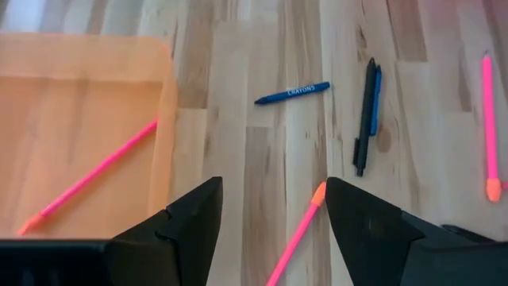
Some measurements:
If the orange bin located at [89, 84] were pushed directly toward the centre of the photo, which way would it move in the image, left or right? right
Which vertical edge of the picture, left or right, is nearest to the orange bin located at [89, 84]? left
